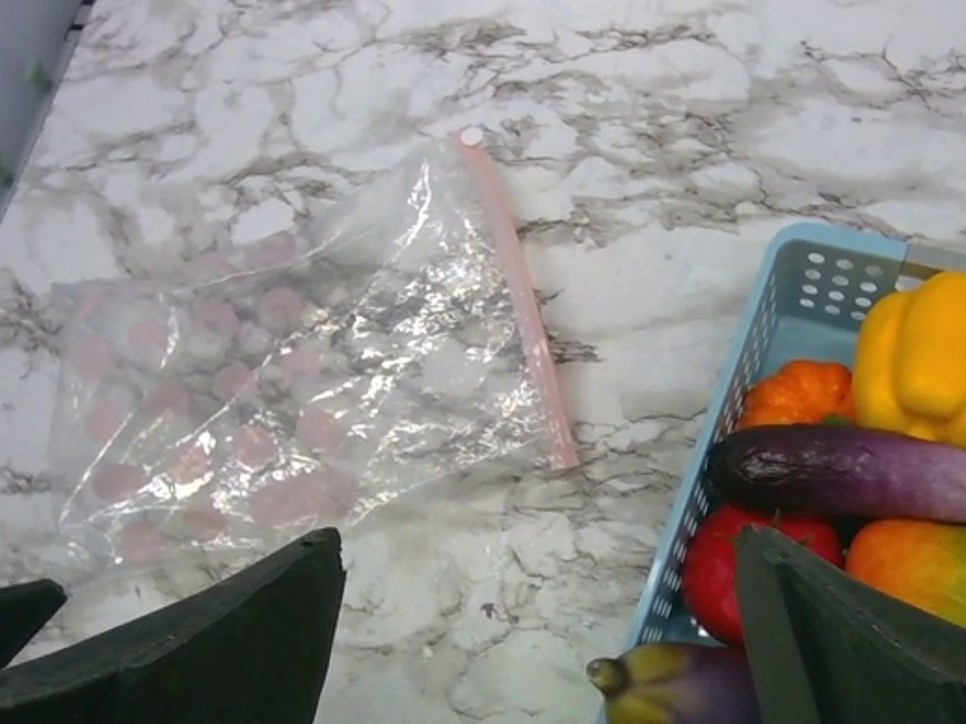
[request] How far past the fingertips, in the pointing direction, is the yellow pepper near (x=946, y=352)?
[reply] Approximately 15.7 centimeters.
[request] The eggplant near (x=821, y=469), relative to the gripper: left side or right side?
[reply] Right.
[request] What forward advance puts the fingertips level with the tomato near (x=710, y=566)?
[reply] Approximately 10.5 centimeters.
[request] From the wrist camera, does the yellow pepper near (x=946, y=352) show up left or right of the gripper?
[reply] Right.
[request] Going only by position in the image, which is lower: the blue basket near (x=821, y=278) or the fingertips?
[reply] The fingertips.
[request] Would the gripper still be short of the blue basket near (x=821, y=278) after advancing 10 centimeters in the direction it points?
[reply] Yes.
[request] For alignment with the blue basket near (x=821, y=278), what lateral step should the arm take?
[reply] 14.4 centimeters to the right.
